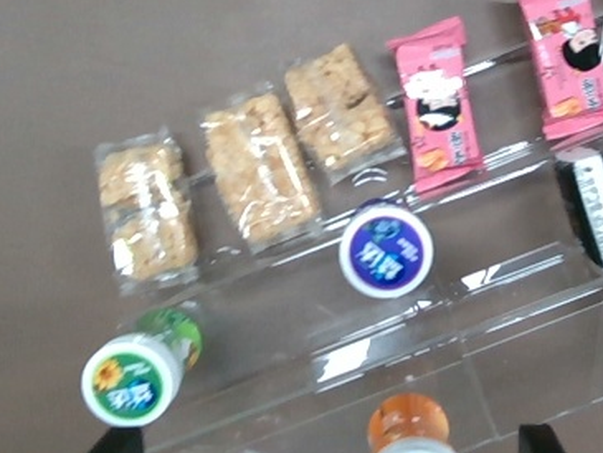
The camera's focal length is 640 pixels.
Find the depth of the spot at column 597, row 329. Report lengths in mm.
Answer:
533mm
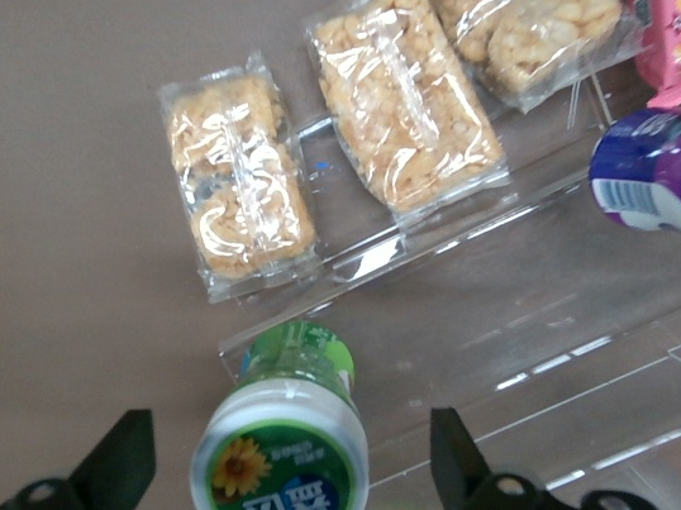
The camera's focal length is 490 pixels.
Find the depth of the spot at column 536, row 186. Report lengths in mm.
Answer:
298mm
